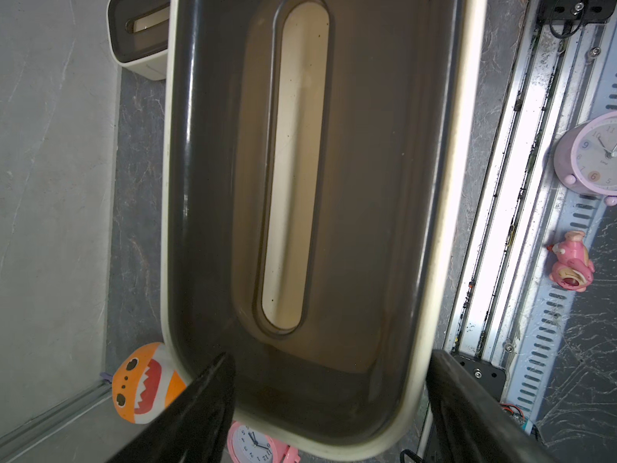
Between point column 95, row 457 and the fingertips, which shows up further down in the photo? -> point column 95, row 457
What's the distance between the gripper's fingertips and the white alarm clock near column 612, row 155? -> 38.5 cm
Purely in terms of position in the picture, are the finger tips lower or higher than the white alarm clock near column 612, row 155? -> lower
